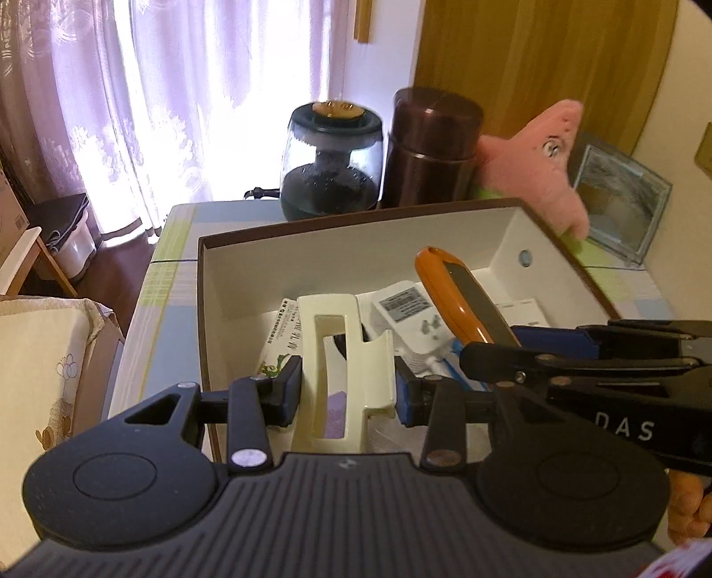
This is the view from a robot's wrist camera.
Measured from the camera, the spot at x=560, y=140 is 37.9 cm away.
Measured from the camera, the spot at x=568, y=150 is 38.9 cm away.
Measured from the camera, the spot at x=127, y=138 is 106.3 cm away.
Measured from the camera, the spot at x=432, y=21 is 30.6 cm away.
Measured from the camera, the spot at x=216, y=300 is 29.6 cm away.
